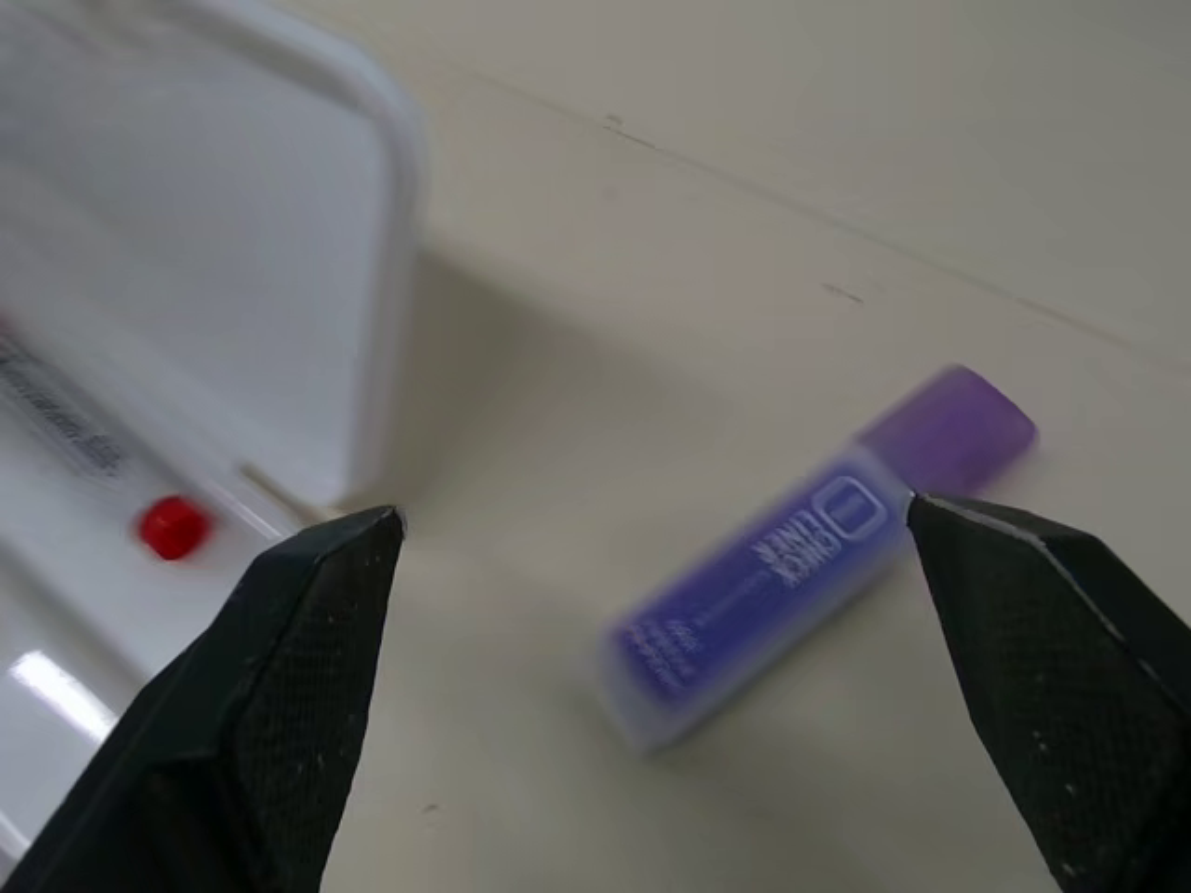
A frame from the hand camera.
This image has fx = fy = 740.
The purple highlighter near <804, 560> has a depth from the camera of 15 cm.
